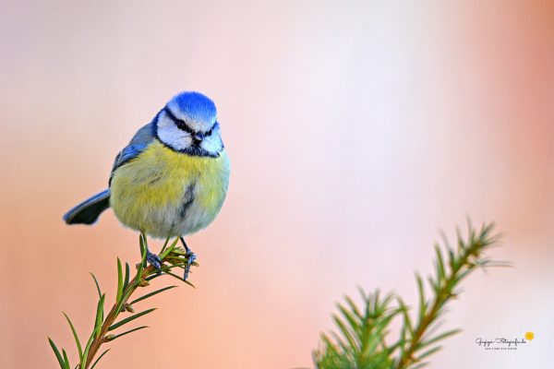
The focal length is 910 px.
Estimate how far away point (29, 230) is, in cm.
51.0
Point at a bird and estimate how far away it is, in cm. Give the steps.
Position in the image: (166, 176)
Edges: (127, 226), (216, 110)
Size in pixels = √((216 - 127)² + (226 - 110)²) = 146 px
True size ≈ 6.8 cm
Distance = focal length × true size / size in pixels = 910 × 6.8 / 146 = 42.4 cm
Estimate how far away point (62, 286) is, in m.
0.49
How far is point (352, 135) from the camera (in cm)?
56.5
